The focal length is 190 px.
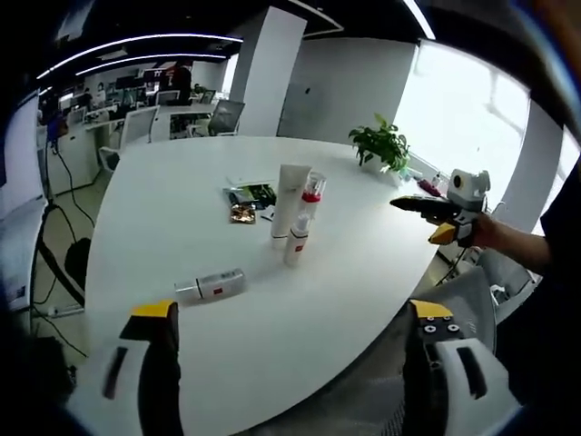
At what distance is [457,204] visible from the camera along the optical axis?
250mm

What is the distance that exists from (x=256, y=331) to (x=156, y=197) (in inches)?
17.69

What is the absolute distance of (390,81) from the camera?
193.0 centimetres

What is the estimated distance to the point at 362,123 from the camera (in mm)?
2494

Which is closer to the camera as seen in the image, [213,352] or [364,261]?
[213,352]

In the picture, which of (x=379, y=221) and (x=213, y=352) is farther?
(x=379, y=221)

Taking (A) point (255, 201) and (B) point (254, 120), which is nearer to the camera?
(A) point (255, 201)

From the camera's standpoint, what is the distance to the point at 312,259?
41.3 cm

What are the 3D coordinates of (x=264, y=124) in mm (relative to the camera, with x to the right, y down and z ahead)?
(-480, -1522, 2846)

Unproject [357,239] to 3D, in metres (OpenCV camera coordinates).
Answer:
(0.176, 0.059, 0.512)

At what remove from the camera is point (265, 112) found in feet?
8.871

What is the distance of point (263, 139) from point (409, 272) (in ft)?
3.526

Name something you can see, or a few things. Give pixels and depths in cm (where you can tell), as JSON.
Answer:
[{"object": "white table", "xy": [182, 200], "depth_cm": 46.7}, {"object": "potted plant", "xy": [382, 145], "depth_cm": 96.3}, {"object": "green packet", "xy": [252, 193], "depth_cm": 56.0}, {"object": "red label", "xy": [299, 248], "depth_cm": 35.4}, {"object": "red band", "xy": [311, 197]}, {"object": "tall white tube", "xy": [290, 195], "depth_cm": 34.3}]

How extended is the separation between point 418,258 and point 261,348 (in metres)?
0.523

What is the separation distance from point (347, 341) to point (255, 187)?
0.493 metres

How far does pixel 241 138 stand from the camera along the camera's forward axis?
104.5cm

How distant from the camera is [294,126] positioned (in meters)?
3.547

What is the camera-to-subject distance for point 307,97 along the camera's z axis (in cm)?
311.1
